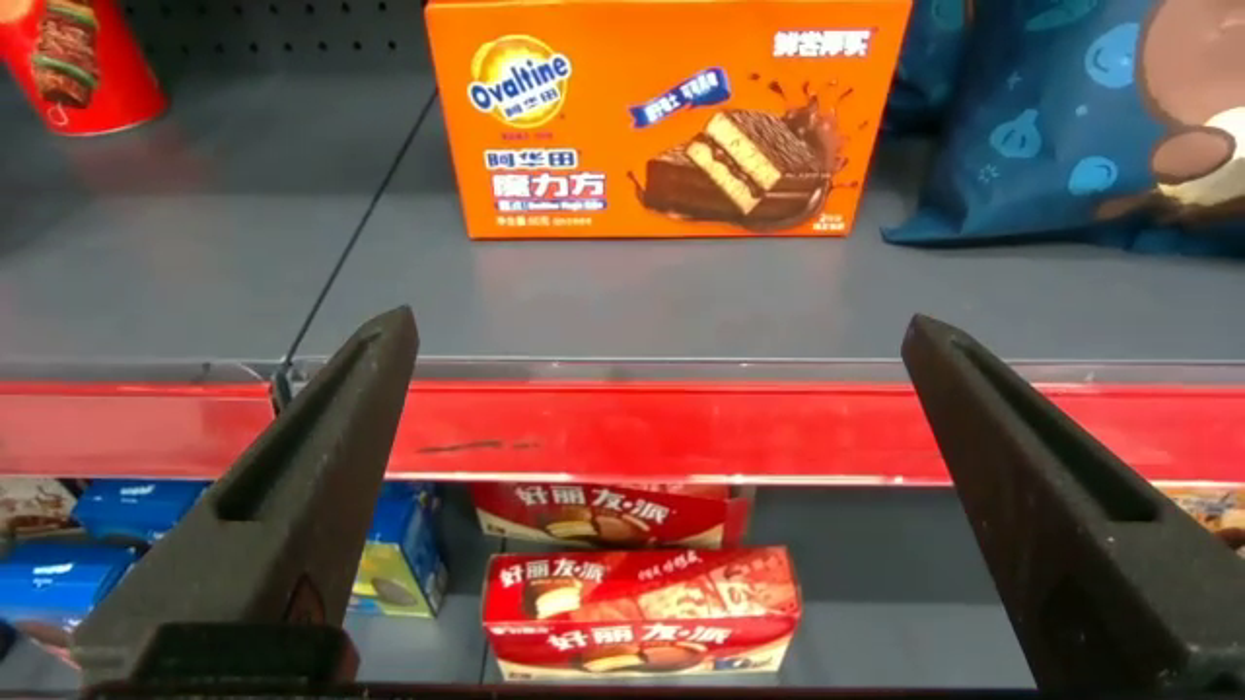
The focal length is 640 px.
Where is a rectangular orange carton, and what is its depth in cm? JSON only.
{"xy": [658, 117], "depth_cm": 26.1}
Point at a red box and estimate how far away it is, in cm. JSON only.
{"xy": [654, 611], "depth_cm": 48.3}
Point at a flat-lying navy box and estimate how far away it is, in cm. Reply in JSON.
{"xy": [127, 506], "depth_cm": 51.7}
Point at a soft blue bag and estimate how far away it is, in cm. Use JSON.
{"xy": [1092, 154], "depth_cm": 23.8}
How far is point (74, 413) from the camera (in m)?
0.240
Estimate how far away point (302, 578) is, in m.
0.077
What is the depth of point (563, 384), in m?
0.235
